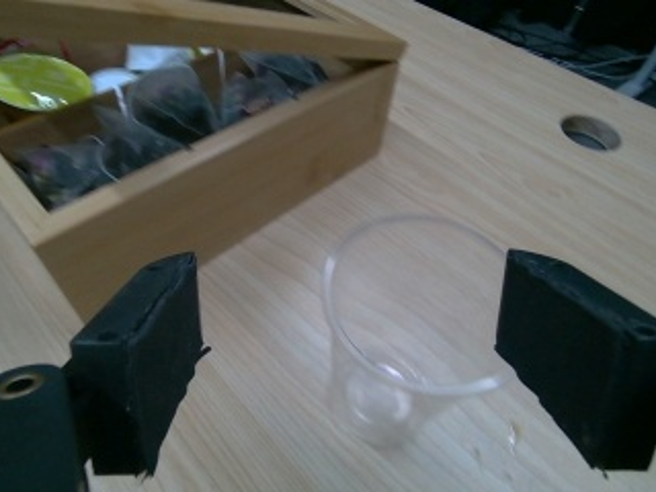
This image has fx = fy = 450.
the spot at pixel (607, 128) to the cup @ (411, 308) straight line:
31.3 cm
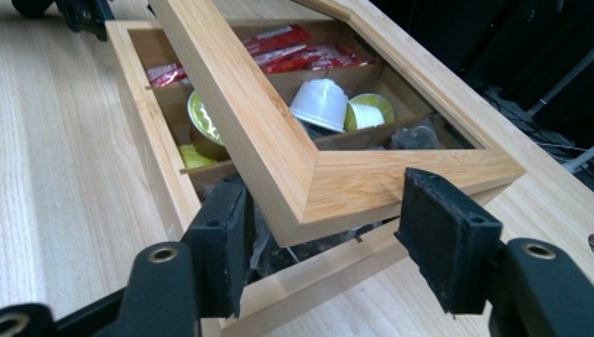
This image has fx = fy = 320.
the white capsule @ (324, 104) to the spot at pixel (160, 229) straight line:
14.7 cm
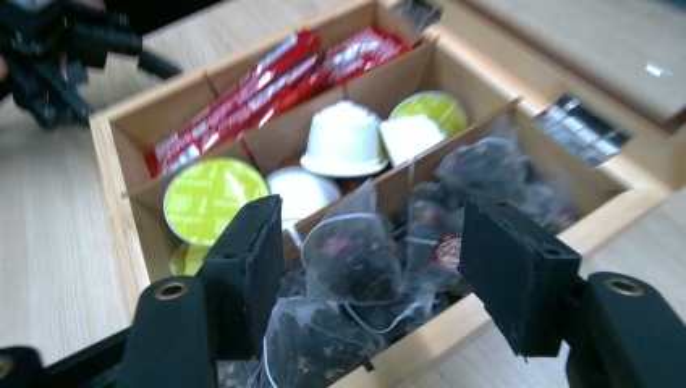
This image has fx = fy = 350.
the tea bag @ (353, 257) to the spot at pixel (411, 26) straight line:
17.2 cm
